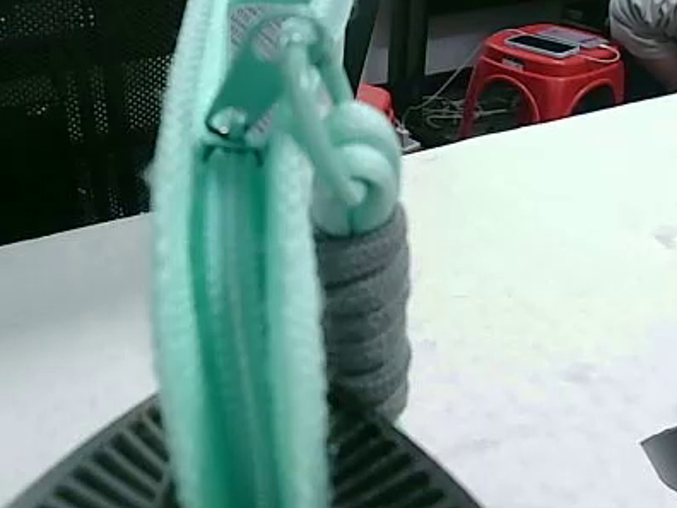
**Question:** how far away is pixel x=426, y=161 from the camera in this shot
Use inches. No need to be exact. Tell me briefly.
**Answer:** Along the camera's viewing axis, pixel x=426, y=161 is 24 inches out.

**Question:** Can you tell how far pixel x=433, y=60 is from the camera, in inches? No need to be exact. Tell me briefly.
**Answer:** The depth of pixel x=433, y=60 is 96 inches.

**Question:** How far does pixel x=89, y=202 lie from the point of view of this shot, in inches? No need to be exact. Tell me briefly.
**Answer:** In camera coordinates, pixel x=89, y=202 has a depth of 22 inches.

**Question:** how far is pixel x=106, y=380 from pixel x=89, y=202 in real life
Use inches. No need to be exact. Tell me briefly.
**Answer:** The distance of pixel x=89, y=202 from pixel x=106, y=380 is about 10 inches.

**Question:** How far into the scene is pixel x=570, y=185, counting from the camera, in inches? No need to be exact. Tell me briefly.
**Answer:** The range from the camera to pixel x=570, y=185 is 23 inches.

